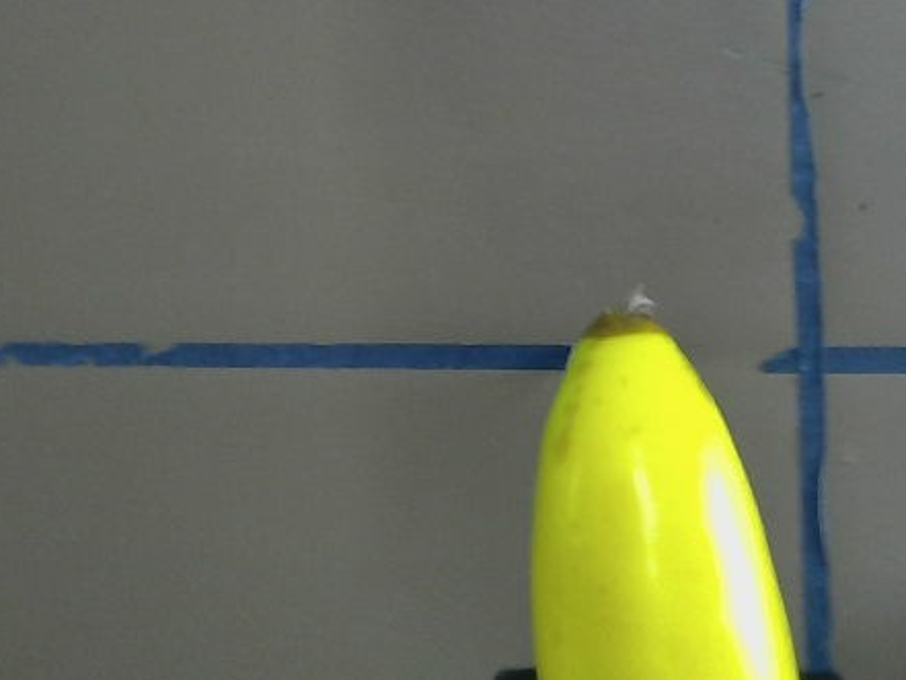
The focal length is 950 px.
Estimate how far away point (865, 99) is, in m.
0.36
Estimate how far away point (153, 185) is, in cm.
40.2
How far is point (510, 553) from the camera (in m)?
0.37
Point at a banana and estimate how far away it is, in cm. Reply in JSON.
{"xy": [656, 600], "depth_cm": 12.7}
